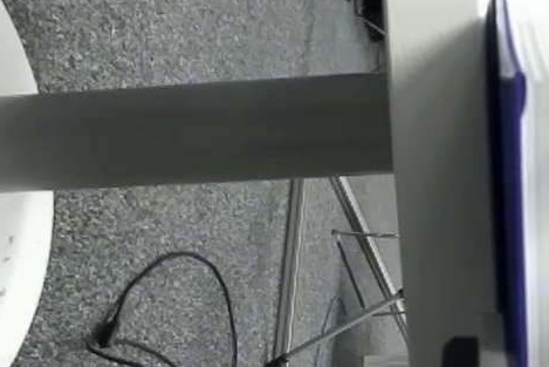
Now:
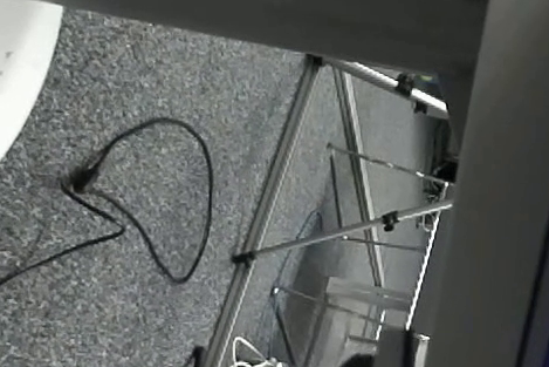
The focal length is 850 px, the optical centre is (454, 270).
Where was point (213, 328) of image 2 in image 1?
out of view
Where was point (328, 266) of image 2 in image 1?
[360, 346]
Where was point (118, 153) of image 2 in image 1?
[134, 298]
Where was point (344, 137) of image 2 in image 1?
[347, 220]
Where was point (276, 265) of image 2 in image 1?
[310, 360]
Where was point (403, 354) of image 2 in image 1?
on the gripper
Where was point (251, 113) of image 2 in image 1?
[251, 223]
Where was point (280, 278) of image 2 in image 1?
out of view
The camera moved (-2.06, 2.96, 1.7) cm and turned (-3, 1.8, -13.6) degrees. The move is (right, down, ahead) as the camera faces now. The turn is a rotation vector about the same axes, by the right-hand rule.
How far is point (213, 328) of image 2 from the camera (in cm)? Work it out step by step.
Match in image 1: out of view, so can't triangulate
Depth ≈ 179.2 cm
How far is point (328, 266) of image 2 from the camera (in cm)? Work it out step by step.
Match in image 1: (360, 346)
Lens distortion: small
Without the rotation = (360, 346) rotated by (3, -1.8, 13.6) degrees = (323, 275)
Disparity in y = 275 − 266 = 9 px, too small to triangulate
Depth ≈ 249.7 cm
